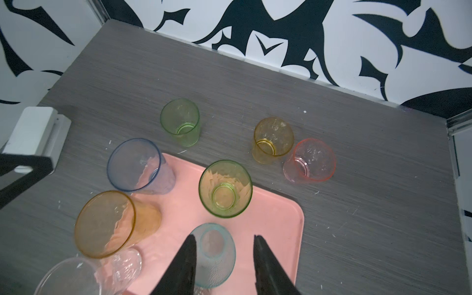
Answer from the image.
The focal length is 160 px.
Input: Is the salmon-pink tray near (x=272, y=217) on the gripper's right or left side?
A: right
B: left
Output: A
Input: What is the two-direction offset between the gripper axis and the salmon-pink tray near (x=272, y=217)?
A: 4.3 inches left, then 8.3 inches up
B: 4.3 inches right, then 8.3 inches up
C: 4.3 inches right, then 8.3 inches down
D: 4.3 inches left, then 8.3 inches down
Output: C
